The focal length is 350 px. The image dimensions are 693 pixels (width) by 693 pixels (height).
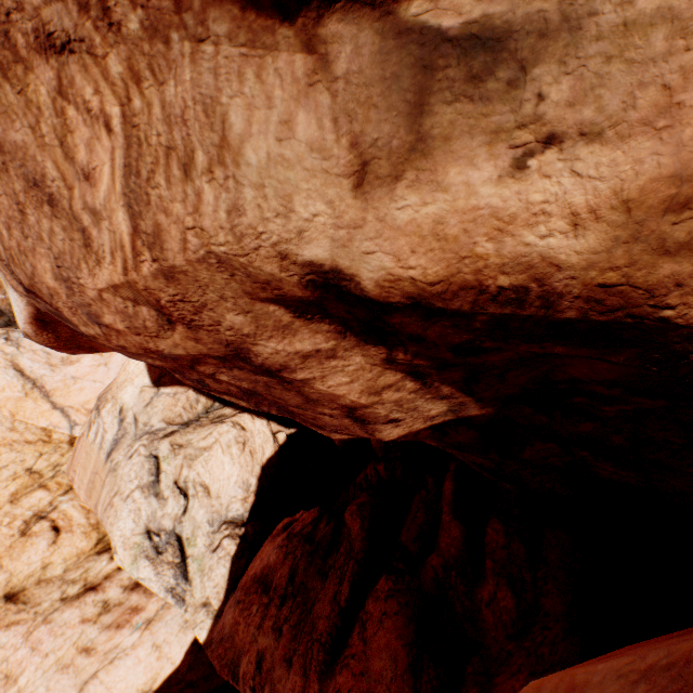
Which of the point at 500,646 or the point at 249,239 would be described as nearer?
the point at 249,239

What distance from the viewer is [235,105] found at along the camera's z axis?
7.45 ft

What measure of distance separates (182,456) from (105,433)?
3124 millimetres

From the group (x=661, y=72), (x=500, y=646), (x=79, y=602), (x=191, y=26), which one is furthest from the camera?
(x=79, y=602)

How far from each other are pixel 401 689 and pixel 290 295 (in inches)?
311

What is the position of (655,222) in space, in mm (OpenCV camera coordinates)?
(1483, -595, 1662)

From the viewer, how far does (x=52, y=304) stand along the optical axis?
13.3 feet

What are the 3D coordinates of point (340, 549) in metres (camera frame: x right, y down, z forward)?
(-0.16, 5.33, 9.10)

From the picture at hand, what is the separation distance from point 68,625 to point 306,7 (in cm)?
1599

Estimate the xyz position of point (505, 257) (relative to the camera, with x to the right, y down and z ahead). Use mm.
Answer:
(926, -522, 2023)

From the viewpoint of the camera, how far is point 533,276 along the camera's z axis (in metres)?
2.00

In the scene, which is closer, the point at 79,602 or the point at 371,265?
the point at 371,265

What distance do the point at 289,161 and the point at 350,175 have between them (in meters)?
0.42

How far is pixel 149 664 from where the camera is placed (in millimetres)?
10062

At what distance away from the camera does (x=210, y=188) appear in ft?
8.12

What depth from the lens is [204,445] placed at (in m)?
13.1

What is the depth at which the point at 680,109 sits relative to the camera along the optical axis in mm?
1535

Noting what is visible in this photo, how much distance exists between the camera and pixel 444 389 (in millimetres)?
4359

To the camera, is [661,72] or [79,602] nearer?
[661,72]

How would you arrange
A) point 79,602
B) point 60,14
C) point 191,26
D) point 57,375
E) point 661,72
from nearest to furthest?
point 661,72
point 191,26
point 60,14
point 79,602
point 57,375

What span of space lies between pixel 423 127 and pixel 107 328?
3842 mm

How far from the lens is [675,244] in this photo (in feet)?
5.45

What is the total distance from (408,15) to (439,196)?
3.14ft
